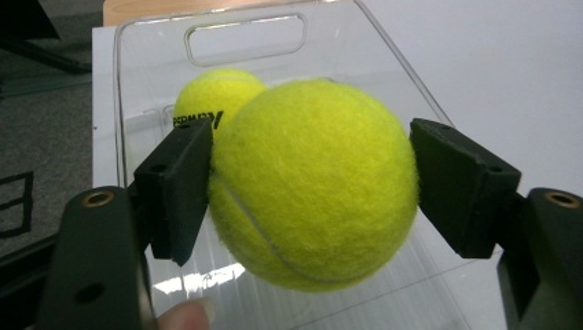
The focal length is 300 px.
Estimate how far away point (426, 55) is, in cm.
28.9
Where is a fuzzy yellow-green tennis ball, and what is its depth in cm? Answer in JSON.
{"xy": [312, 182], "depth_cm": 8.2}
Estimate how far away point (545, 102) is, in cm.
27.1
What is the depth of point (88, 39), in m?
1.251
